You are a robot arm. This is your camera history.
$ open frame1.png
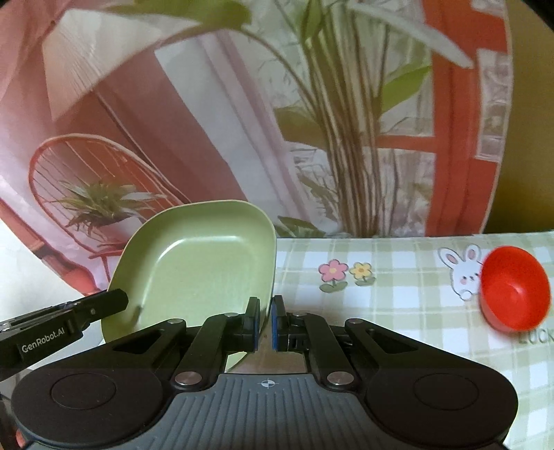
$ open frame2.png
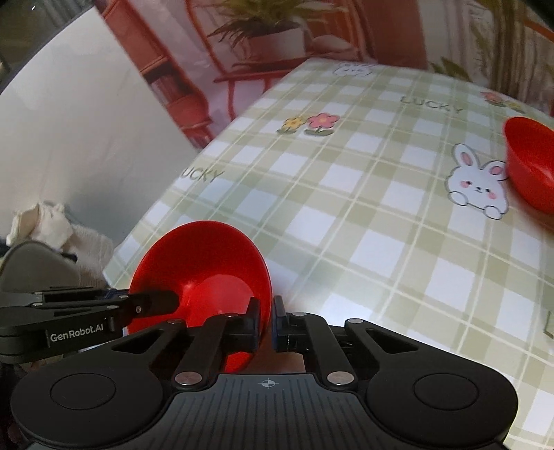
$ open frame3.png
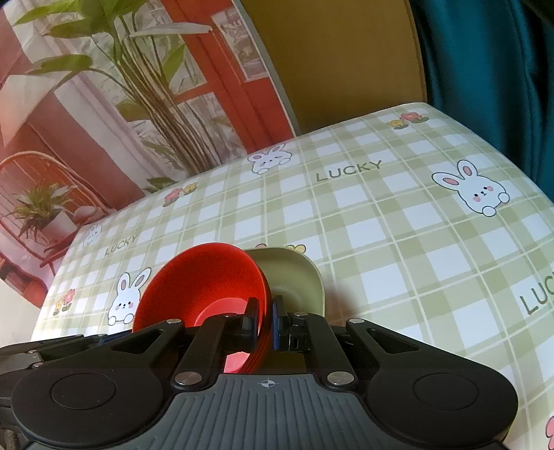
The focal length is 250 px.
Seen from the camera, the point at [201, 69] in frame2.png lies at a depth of 62.3cm.
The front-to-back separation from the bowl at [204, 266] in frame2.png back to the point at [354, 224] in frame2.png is 3.0cm.
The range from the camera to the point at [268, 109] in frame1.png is 27.1cm.
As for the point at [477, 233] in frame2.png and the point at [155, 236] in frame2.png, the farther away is the point at [155, 236] in frame2.png.
